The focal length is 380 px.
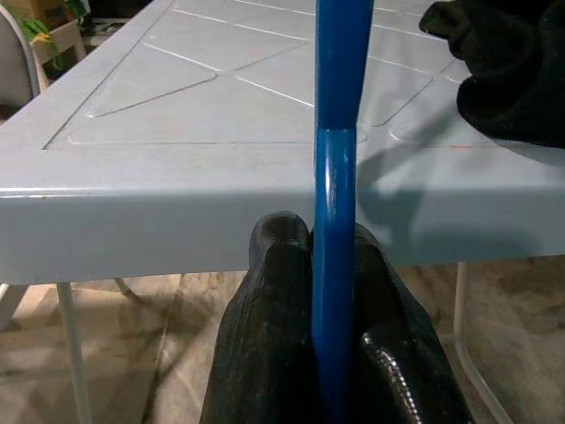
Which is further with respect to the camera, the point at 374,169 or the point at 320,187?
the point at 374,169

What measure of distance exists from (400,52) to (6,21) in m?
0.627

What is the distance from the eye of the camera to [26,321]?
944 mm

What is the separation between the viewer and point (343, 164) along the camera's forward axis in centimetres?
6.3

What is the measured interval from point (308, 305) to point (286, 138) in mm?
119

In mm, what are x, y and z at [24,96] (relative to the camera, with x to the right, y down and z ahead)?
(-417, -186, 614)

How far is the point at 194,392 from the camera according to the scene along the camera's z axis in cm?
83.9

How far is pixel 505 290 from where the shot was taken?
1.044 metres

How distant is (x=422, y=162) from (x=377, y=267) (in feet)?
0.345

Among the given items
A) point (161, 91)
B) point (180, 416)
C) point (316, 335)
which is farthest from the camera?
point (180, 416)

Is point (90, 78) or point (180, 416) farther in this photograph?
point (180, 416)

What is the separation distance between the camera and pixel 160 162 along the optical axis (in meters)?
0.153

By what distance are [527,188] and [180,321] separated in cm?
93.7

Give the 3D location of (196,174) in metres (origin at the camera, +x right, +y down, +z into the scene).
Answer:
(-0.033, -0.014, 0.146)

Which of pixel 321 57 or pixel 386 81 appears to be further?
pixel 386 81

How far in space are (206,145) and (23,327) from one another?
40.33 inches

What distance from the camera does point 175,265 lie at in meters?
0.149

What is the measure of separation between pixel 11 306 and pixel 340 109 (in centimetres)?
62.1

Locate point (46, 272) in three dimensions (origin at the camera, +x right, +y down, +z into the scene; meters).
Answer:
(-0.090, 0.023, 0.145)

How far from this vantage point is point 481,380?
76.6 centimetres

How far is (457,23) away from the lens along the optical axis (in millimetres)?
346

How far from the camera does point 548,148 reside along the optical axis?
6.80 inches

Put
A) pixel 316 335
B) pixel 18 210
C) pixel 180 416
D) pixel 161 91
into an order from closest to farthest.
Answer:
pixel 316 335, pixel 18 210, pixel 161 91, pixel 180 416
